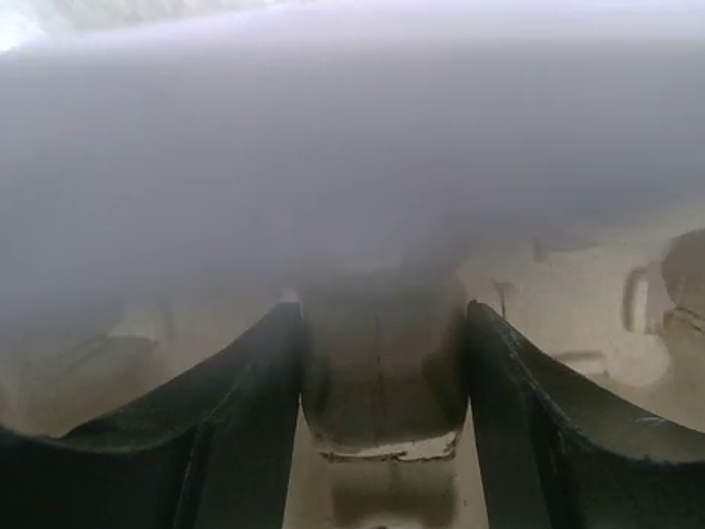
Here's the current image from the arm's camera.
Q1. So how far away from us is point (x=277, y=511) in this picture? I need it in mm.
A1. 116

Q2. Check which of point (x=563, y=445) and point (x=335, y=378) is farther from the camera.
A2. point (x=335, y=378)

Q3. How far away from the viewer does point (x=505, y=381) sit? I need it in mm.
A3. 98

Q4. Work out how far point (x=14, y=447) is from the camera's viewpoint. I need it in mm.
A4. 42

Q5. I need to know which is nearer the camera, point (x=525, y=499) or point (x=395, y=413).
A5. point (x=525, y=499)

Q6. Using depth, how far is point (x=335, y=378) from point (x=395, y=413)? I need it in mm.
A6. 16

